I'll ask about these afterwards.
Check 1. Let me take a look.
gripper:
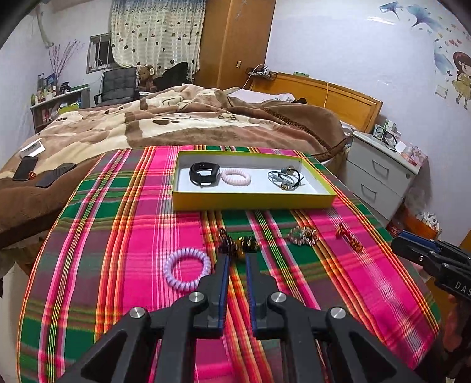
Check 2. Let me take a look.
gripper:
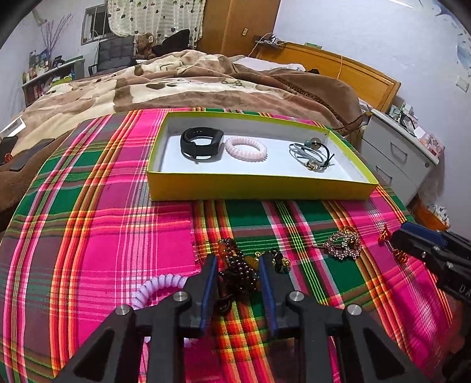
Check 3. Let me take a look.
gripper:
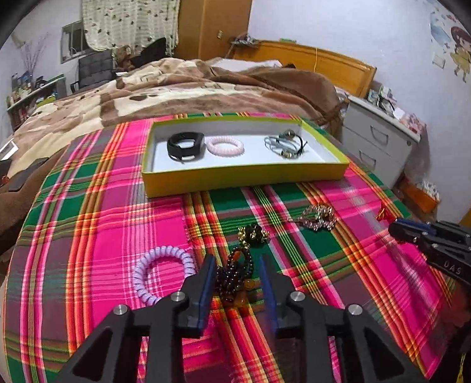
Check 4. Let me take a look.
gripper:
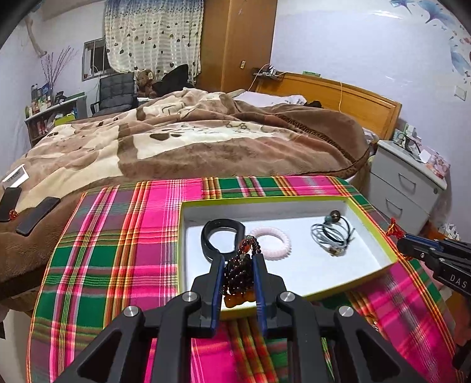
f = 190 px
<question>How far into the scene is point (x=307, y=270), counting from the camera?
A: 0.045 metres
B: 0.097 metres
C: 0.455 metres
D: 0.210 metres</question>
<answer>D</answer>
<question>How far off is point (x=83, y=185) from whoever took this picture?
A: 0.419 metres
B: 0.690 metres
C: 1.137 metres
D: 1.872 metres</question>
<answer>A</answer>
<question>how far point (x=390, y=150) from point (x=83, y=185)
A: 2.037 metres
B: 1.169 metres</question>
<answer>B</answer>
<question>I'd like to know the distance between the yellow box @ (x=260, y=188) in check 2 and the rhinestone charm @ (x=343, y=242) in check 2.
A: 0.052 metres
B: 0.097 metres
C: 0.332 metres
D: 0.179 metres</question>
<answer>B</answer>
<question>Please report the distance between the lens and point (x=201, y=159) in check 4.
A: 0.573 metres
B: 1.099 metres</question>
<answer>A</answer>
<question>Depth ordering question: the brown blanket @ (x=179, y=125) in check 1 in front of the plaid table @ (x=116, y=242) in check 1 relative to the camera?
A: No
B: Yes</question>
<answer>A</answer>
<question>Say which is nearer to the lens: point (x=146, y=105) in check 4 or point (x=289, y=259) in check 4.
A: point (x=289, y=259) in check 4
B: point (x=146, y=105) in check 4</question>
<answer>A</answer>
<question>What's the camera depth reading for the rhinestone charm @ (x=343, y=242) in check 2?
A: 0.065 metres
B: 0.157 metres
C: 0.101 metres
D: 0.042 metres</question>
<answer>B</answer>
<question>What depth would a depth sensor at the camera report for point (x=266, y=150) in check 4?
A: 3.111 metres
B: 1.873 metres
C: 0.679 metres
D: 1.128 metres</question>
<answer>C</answer>
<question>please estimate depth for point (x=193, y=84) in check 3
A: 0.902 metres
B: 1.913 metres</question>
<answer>A</answer>
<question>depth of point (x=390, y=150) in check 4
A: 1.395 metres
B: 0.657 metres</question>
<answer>B</answer>
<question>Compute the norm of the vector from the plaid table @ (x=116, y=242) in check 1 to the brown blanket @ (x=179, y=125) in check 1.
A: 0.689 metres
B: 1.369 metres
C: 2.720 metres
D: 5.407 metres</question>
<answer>A</answer>
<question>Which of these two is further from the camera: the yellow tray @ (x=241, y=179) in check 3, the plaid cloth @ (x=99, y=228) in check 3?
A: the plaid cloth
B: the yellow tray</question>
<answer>B</answer>
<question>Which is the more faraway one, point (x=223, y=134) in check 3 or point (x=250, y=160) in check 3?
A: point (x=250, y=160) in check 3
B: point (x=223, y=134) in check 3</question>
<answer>B</answer>
